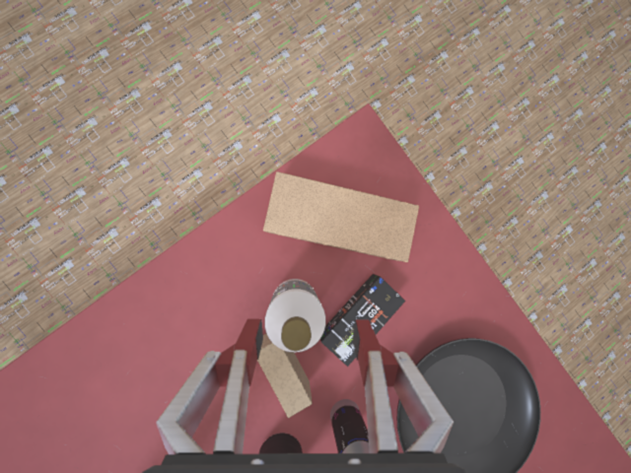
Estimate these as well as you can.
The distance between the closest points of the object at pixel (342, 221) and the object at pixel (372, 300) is 2.8 centimetres.
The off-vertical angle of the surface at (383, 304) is 90 deg.
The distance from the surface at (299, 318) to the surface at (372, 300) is 14.9 centimetres.
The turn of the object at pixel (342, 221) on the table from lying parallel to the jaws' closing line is 11 deg.
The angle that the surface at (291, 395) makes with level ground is 0 deg.
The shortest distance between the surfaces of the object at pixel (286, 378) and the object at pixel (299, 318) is 0.8 centimetres.
